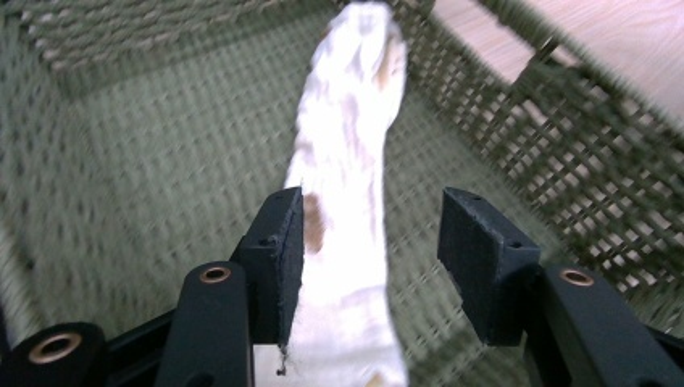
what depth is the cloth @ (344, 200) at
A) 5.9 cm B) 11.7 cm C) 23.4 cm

C) 23.4 cm

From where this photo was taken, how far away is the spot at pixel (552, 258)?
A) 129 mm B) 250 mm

B) 250 mm

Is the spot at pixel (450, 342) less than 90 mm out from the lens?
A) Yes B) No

B) No

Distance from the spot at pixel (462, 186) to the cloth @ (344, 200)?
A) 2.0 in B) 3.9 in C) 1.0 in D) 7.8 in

B) 3.9 in

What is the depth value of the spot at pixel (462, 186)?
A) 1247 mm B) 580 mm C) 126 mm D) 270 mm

D) 270 mm

